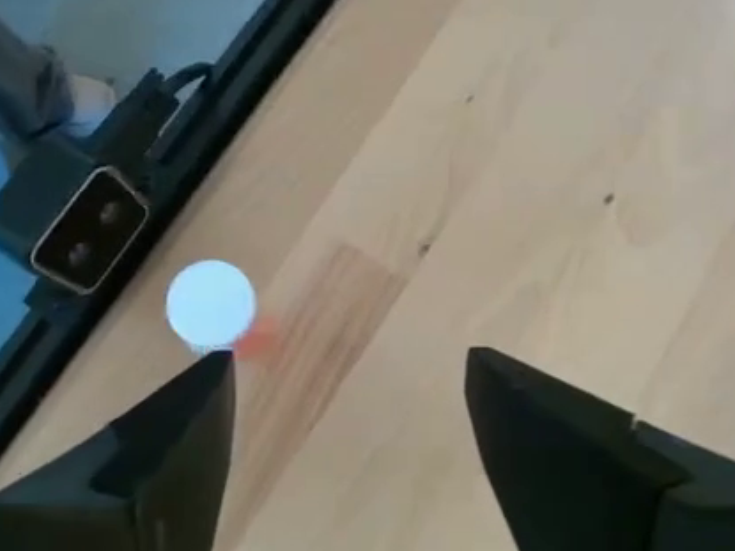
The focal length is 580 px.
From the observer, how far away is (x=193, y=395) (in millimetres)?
80

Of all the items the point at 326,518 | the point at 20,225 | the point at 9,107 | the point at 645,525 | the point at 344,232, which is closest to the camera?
the point at 645,525

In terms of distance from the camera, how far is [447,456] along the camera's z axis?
0.214 metres

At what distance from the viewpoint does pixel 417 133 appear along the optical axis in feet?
0.807

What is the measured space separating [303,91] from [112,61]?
1.098 meters

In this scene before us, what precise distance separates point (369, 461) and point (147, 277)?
11.6cm

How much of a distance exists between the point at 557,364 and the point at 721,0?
0.570ft

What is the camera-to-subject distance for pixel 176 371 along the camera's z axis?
22.2cm

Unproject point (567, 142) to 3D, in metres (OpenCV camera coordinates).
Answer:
(0.081, -0.054, 0.245)

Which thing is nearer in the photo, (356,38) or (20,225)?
(20,225)

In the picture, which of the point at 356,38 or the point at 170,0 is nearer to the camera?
the point at 356,38

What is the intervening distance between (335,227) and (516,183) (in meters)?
0.075

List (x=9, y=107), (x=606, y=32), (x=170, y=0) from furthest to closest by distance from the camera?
(x=170, y=0) > (x=9, y=107) > (x=606, y=32)

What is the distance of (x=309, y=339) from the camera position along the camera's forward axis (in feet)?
0.736

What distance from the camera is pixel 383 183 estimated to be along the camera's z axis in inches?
9.48

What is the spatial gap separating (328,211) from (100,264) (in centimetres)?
9.3

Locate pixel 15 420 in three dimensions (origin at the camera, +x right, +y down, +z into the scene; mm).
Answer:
(-143, 59, 217)

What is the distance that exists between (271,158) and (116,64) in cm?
110.0

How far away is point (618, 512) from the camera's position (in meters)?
0.069

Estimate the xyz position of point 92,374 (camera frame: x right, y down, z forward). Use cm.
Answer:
(-11.1, 4.0, 22.1)

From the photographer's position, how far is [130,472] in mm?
59

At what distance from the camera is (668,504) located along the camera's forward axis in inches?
2.43
